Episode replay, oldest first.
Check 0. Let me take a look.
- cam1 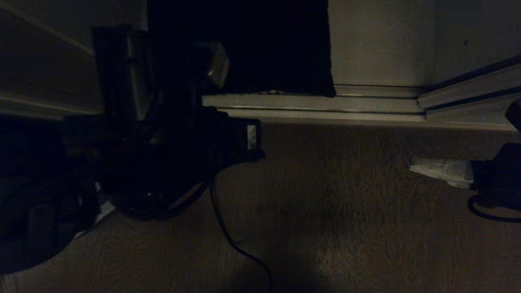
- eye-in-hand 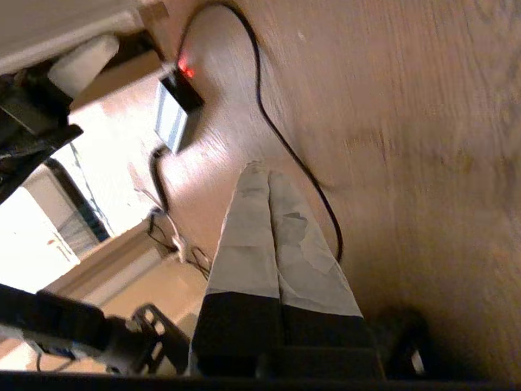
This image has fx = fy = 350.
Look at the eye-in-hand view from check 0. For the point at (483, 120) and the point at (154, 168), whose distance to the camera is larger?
The point at (154, 168)

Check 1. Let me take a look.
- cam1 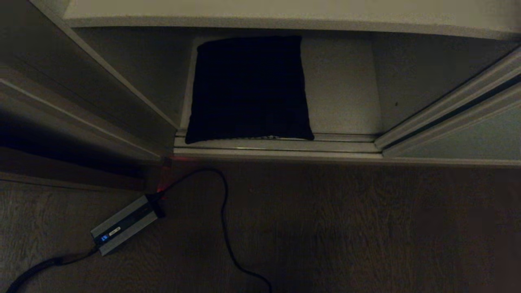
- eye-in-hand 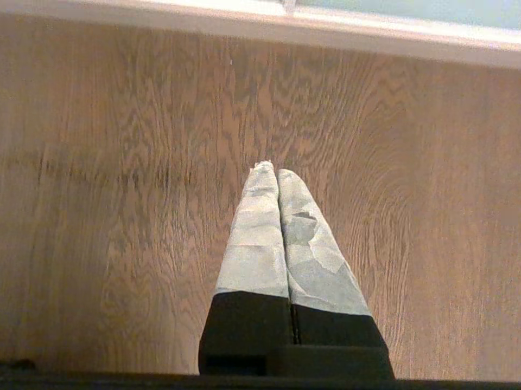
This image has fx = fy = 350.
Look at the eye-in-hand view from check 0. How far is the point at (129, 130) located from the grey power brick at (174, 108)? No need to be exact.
About 541 millimetres

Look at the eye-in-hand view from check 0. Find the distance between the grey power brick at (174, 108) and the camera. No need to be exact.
About 771 millimetres

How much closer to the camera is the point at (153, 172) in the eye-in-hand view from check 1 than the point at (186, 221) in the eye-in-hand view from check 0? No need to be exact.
727 millimetres

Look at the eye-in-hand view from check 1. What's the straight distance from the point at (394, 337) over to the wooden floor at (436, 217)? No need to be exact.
About 226 millimetres

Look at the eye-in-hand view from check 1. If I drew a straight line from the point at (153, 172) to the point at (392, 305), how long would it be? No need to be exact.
About 478 millimetres

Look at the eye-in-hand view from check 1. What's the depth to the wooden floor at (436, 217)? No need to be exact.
About 642 millimetres

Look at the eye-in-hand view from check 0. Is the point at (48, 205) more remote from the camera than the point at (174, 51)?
Yes

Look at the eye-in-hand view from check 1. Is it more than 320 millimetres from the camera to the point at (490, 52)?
Yes

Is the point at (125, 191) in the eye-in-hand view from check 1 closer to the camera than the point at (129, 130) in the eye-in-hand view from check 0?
Yes

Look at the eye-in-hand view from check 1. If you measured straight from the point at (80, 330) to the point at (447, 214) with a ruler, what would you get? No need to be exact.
About 672 millimetres

